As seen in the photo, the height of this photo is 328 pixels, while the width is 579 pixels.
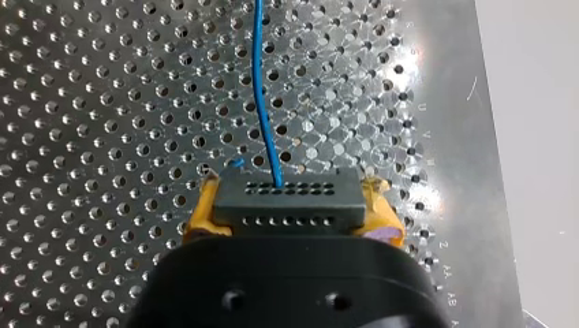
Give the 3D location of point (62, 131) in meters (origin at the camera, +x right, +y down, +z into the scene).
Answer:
(-0.162, -0.026, 0.294)

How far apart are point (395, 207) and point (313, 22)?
0.478 ft

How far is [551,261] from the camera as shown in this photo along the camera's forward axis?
0.310 metres

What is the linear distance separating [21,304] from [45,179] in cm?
9.1

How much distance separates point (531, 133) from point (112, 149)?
0.310 metres

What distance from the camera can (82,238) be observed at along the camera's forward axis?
11.57 inches

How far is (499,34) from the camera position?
0.306 meters

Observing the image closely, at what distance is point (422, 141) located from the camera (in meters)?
0.296

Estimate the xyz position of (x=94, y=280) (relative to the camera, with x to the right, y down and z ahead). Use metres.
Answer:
(-0.138, 0.080, 0.294)

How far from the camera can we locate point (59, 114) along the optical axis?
11.59 inches

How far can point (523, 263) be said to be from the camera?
0.309m

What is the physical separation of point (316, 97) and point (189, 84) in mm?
93

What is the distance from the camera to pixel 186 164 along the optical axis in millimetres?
294

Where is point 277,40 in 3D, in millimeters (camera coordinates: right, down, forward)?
(-7, -93, 295)

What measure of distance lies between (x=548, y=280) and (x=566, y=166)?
88 millimetres

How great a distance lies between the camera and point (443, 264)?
0.295m

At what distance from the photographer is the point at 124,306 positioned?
295mm

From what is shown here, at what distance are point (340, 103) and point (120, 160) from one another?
0.536 ft
